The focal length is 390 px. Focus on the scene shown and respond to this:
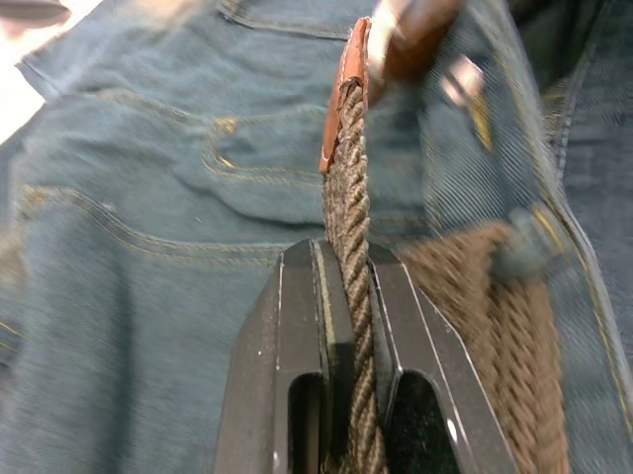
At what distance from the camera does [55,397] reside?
5.61 inches

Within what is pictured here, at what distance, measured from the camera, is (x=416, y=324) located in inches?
2.48

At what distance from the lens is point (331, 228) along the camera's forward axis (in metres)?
0.083

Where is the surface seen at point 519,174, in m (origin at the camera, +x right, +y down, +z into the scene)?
(0.058, -0.018, 0.111)

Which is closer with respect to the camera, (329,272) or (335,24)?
(329,272)

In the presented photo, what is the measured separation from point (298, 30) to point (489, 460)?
0.276 m

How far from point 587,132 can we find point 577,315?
91 millimetres

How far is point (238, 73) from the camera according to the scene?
0.258m

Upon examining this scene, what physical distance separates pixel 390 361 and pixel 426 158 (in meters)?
0.104

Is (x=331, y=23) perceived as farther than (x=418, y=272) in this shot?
Yes

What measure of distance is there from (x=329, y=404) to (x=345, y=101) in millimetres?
65

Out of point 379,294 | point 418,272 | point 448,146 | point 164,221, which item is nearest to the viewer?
point 379,294

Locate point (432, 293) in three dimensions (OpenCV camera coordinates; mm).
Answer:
(27, 13, 91)

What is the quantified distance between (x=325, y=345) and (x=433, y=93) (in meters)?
0.121

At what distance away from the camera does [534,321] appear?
0.088 m

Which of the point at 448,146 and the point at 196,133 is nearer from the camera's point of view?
the point at 448,146

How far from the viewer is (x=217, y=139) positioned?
229 mm

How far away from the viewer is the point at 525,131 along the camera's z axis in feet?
0.370

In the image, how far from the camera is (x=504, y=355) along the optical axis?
86 millimetres

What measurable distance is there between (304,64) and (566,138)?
0.519 ft

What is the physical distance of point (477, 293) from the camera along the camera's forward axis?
8.8cm

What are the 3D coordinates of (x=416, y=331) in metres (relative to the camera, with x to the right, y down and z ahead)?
(0.016, 0.015, 0.062)

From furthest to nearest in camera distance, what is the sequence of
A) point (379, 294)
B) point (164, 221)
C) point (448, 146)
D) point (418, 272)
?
point (164, 221), point (448, 146), point (418, 272), point (379, 294)
